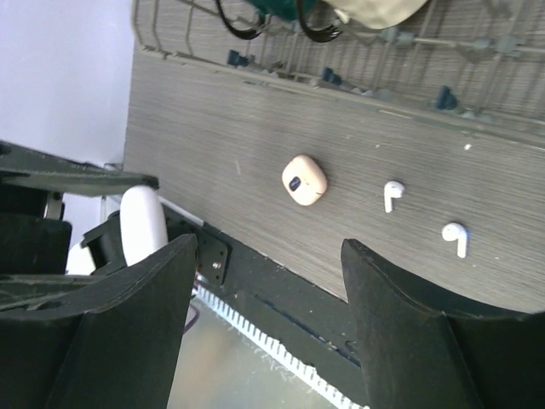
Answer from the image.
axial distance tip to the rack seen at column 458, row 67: 187 mm
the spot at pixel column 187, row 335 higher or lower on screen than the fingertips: Lower
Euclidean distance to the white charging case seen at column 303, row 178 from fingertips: 222 mm
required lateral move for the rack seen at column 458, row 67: Right
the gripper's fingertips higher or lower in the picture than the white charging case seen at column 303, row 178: Lower
